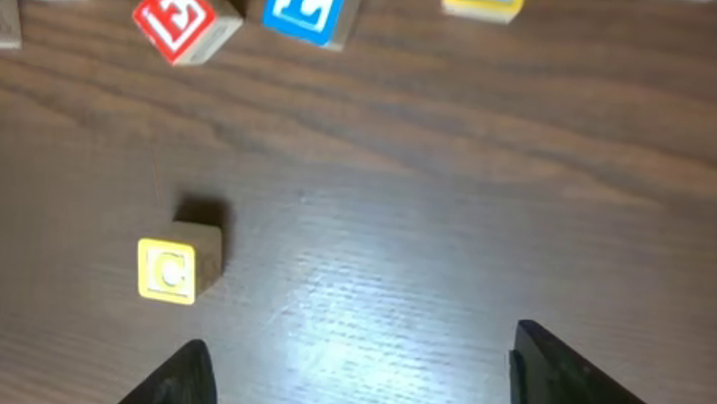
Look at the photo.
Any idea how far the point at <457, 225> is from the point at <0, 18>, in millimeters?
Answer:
Approx. 249 mm.
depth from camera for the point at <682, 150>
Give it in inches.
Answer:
Approx. 8.5 in.
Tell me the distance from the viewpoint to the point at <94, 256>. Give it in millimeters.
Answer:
Approx. 288 mm.
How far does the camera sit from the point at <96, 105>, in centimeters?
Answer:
Approx. 26.6 cm.
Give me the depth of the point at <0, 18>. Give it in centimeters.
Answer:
Approx. 25.1 cm.
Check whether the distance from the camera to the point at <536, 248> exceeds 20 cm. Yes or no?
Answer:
Yes.
